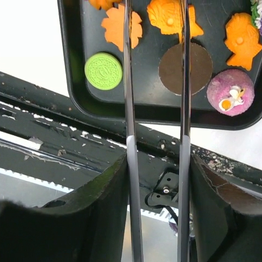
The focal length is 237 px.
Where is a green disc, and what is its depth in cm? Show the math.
Position in the image: (103, 71)
Edge pixels: (103, 52), (103, 90)
Apparent size = 90 - 52 = 38 px
Physical size ≈ 4.5 cm
Depth = focal length × physical size / apparent size = 237 × 4.5 / 38 = 28.1 cm
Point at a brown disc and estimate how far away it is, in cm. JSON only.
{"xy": [198, 68], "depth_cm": 24.9}
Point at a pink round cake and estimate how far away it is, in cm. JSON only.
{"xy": [230, 91], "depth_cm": 26.4}
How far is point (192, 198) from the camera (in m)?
0.115
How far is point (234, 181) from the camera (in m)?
0.396
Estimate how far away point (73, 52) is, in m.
0.259
